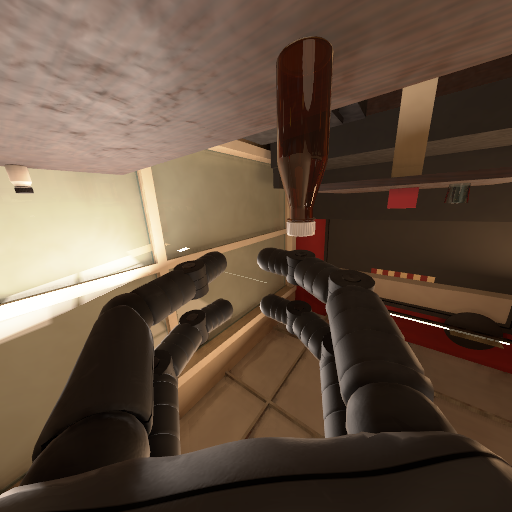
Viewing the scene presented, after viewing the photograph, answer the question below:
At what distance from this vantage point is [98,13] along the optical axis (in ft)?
0.466

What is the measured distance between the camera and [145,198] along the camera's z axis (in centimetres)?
150.1

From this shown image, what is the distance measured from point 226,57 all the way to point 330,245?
3.441 m

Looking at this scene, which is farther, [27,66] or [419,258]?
[419,258]

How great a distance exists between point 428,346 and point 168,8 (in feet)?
13.637

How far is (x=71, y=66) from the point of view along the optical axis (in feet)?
0.633

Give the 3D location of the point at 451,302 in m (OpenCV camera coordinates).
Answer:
(2.610, 0.621, 2.567)

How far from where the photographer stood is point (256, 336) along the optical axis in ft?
10.253

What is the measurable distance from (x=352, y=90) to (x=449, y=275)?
10.953 ft

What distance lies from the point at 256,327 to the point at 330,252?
1806 millimetres

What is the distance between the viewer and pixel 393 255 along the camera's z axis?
2.841m

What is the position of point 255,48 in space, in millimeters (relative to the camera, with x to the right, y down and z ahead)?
(0, -195, 181)

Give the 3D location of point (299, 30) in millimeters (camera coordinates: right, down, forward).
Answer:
(37, -192, 164)

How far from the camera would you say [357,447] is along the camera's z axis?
0.030 metres

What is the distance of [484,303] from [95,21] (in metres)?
3.783

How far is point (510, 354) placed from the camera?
7.917ft

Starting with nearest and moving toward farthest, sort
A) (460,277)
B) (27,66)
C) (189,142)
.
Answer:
1. (27,66)
2. (189,142)
3. (460,277)

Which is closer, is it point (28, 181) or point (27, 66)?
point (27, 66)

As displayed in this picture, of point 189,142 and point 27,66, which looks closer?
point 27,66

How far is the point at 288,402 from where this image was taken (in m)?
2.224

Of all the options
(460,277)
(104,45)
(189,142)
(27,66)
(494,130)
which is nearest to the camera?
(104,45)

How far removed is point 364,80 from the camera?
0.779 feet

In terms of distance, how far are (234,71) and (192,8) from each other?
0.076 m
